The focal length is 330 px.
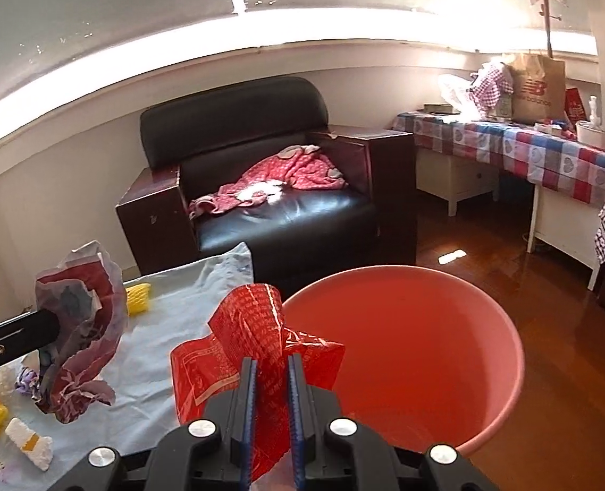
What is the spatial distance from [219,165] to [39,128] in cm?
88.6

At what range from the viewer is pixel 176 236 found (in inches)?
32.68

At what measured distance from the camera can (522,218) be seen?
151.8 cm

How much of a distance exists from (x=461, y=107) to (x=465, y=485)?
184.0cm

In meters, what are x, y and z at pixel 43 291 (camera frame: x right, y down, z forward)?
(-0.133, 0.020, 0.129)

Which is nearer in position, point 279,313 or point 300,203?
point 279,313

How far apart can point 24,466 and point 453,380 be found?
0.471 m

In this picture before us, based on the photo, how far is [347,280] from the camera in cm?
33.8

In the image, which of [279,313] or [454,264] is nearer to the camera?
[279,313]

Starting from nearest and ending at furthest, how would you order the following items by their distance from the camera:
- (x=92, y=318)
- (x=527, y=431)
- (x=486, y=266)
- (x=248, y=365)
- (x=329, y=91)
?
(x=248, y=365) → (x=92, y=318) → (x=527, y=431) → (x=486, y=266) → (x=329, y=91)

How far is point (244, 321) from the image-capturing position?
0.137m

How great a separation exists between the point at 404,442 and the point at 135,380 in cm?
31.6

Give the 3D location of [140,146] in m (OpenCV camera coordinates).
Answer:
(-0.716, -0.470, 1.310)

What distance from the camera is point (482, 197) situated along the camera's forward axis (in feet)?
5.765

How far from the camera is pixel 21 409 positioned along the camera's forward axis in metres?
0.248

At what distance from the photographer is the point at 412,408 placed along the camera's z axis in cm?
35.6

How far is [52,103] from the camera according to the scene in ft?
3.428

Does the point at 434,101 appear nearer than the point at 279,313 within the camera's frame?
No

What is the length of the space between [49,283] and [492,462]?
814 mm

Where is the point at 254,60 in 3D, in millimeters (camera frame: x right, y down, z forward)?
(-195, -859, 1329)

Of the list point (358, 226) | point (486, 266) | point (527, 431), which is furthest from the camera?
point (486, 266)

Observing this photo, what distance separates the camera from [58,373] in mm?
115

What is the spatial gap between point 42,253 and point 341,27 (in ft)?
6.305
